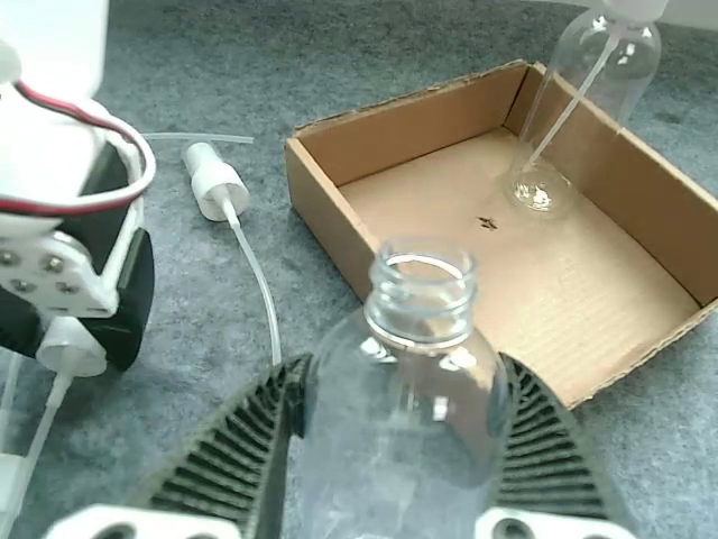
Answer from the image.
Q: Distance of the spot at pixel (677,38) from the lens?
a: 0.090m
b: 0.412m
c: 0.192m
A: b
Q: Distance of the open bottle at (417,304) from the lens?
a: 0.065m
b: 0.096m
c: 0.143m
A: b
Q: Distance of the spot at pixel (27,472) from the lens?
a: 0.297m
b: 0.172m
A: b
Q: Distance of the spot at pixel (244,55) from the lens?
a: 0.231m
b: 0.159m
c: 0.335m
A: c
Q: Distance of the spot at pixel (487,30) from the lens?
a: 0.384m
b: 0.272m
A: a
Q: Distance of the spot at pixel (293,378) from the lens?
a: 0.113m
b: 0.075m
A: a
Q: Please tell me the depth of the spot at pixel (171,90) as seen from the camera.
a: 0.147m
b: 0.070m
c: 0.306m
d: 0.638m
A: c
